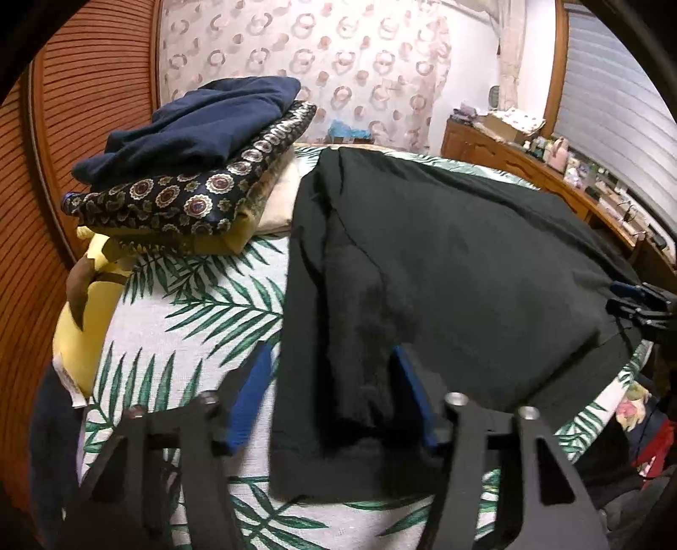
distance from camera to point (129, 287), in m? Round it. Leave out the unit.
0.15
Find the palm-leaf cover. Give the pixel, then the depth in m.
(203, 313), 0.14 metres
